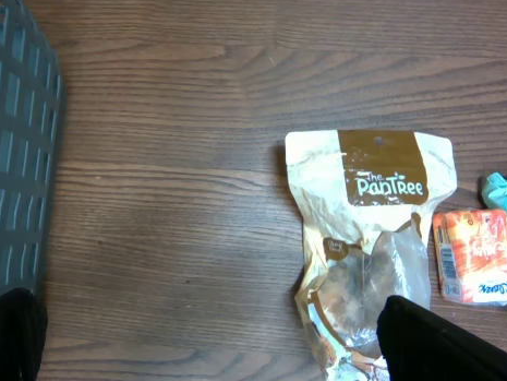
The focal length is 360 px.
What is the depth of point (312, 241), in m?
0.311
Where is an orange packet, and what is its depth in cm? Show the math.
Position in the image: (474, 239)
Opposite edges: (472, 211), (484, 303)
Size in the image = sqrt((484 - 472)**2 + (303 - 211)**2) = 93 px
True size ~ 7.5 cm
Depth = focal length * true size / size in the image = 360 * 7.5 / 93 = 29.0 cm
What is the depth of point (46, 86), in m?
0.281
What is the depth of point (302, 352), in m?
0.311
